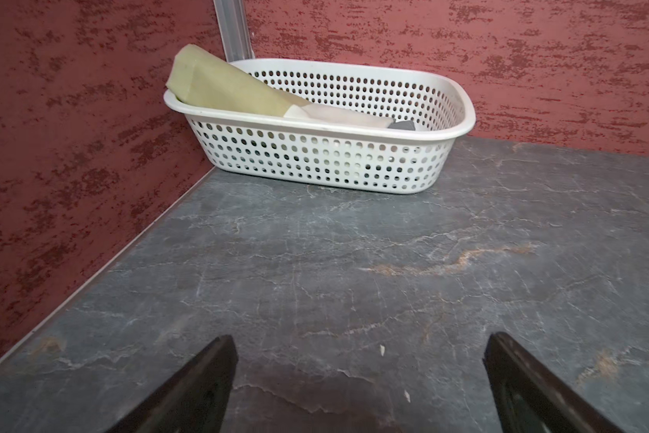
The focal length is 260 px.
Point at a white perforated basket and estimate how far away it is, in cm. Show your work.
Position in the image: (382, 160)
Opposite edges: (170, 107), (456, 137)
Size in the image = √((456 − 170)² + (137 − 107)²) = 288 px
Physical size ≈ 28.8 cm
Distance from the camera = focal length × physical size ÷ size in the image = 260 × 28.8 ÷ 288 = 26.0 cm
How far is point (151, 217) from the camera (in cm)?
32.9
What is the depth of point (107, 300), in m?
0.199
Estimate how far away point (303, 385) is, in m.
0.163
